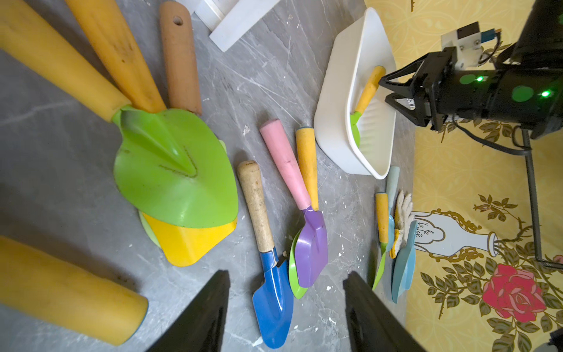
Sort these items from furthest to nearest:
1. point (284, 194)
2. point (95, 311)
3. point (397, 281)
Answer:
point (397, 281)
point (284, 194)
point (95, 311)

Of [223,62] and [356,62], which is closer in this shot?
[223,62]

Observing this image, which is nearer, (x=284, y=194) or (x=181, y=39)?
(x=181, y=39)

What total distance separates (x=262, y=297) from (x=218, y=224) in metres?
0.098

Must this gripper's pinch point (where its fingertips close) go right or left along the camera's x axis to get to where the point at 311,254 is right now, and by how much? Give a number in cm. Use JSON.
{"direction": "right", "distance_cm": 3.6}

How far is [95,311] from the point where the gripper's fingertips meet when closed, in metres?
0.106

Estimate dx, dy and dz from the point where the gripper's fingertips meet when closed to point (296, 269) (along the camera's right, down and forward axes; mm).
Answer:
(17, 61, 142)

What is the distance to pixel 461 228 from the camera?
627 millimetres

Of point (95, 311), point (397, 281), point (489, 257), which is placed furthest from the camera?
point (489, 257)

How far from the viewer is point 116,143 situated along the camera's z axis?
0.137 m

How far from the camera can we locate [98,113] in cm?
10.8

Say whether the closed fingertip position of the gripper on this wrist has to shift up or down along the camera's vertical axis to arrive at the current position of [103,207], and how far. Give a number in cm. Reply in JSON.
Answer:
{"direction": "up", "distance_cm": 2.7}

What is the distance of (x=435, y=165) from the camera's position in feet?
2.399

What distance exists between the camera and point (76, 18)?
0.373 ft

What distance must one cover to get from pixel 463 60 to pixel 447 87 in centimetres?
8.2

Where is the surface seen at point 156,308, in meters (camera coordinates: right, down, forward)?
(-0.096, 0.099, 0.150)

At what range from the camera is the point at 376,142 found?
1.220 ft

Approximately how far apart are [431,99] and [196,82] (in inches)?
12.14

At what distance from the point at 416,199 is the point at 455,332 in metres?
0.380

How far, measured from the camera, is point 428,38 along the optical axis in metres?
0.536

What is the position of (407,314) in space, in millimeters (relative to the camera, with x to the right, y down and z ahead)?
(416, 446, 650)

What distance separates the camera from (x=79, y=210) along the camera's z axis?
12.3cm

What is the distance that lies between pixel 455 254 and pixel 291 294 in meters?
0.660

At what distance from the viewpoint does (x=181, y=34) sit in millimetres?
147

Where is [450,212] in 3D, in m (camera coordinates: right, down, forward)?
(0.567, 0.133, 0.660)

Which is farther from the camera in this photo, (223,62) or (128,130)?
(223,62)

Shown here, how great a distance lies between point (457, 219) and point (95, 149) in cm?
88.3
